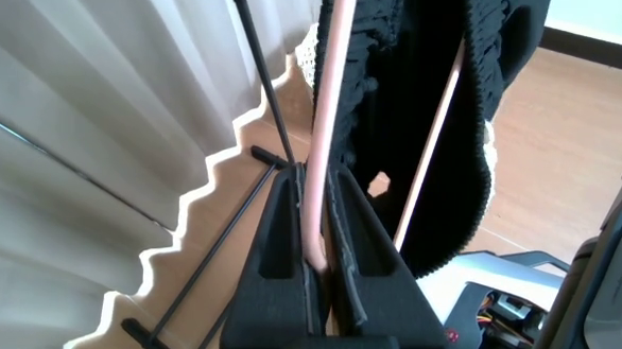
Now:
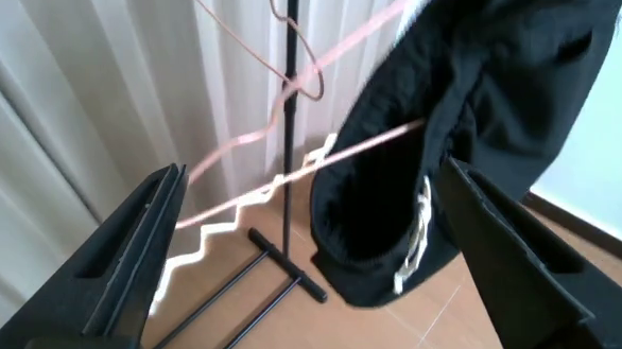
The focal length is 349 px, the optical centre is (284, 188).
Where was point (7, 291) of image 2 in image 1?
[33, 262]
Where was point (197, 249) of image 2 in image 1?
[207, 181]
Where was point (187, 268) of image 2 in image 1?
[201, 202]
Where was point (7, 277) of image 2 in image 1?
[26, 250]
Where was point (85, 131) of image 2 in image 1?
[31, 85]
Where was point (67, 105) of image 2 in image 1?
out of view
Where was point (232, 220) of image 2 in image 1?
[234, 144]
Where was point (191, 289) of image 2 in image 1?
[210, 219]
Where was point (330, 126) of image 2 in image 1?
[310, 13]
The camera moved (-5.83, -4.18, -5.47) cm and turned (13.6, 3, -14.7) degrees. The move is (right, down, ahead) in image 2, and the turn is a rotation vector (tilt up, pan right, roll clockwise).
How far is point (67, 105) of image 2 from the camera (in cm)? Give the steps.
In image 1: out of view, so can't triangulate
Depth by eye: about 72.1 cm
